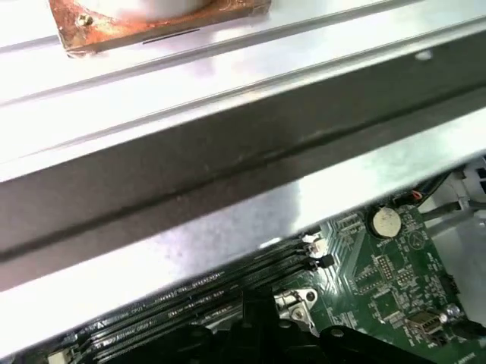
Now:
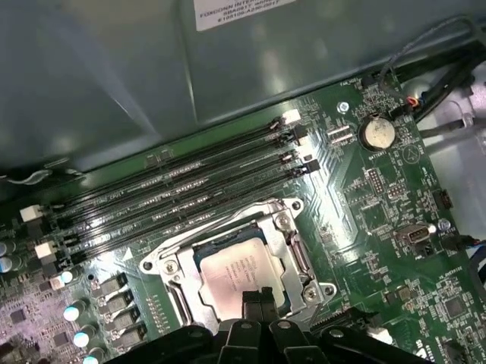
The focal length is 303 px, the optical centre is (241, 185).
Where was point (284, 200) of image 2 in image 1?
[299, 292]
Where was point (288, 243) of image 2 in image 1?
hidden
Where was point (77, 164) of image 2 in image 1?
hidden
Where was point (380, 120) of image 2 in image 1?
[385, 209]
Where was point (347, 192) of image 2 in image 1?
[358, 281]
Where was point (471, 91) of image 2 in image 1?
[463, 175]
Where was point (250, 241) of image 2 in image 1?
hidden
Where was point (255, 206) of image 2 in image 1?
hidden
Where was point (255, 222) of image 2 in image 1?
hidden
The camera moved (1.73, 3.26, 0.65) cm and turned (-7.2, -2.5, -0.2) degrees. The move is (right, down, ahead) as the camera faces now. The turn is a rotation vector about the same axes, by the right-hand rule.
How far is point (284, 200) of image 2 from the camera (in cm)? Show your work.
Match in image 1: (299, 292)
Lens distortion: small
With the camera's turn undone = (299, 292) rotated by (7.2, 2.5, 0.2) degrees = (310, 252)
Parallax in y = 252 - 200 = 52 px
Pixels from centre = 252 - 185 = 67 px
Depth = (focal length × move down - pixels from centre × move ahead) / parallax = (303 × 3.26 - 67 × 0.65) / 52 = (987.78 - 43.55) / 52 = 944.23 / 52 = 18.2 cm
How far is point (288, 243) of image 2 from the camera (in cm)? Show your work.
Match in image 1: hidden, so can't triangulate
Depth ≈ 17.7 cm
